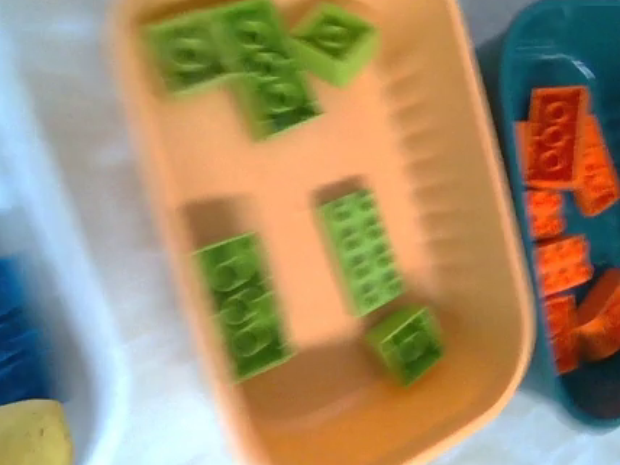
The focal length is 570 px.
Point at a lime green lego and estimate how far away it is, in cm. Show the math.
Location: (335, 44)
Edge pixels: (302, 23), (365, 63)
Size in the image = √((365 - 302)² + (63 - 23)²) = 75 px
Physical size ≈ 3.8 cm
Depth = focal length · physical size / size in the image = 570 · 3.8 / 75 = 28.9 cm
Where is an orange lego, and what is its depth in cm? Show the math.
Location: (556, 109)
Edge pixels: (553, 187), (560, 87)
Size in the image = √((560 - 553)² + (187 - 87)²) = 100 px
Physical size ≈ 6.7 cm
Depth = focal length · physical size / size in the image = 570 · 6.7 / 100 = 38.2 cm
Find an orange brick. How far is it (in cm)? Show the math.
Location: (559, 307)
Edge pixels: (559, 296), (565, 373)
Size in the image = √((565 - 559)² + (373 - 296)²) = 77 px
Physical size ≈ 4.8 cm
Depth = focal length · physical size / size in the image = 570 · 4.8 / 77 = 35.5 cm
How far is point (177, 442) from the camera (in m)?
0.270
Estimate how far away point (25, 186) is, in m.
0.234
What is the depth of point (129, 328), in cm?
25.9
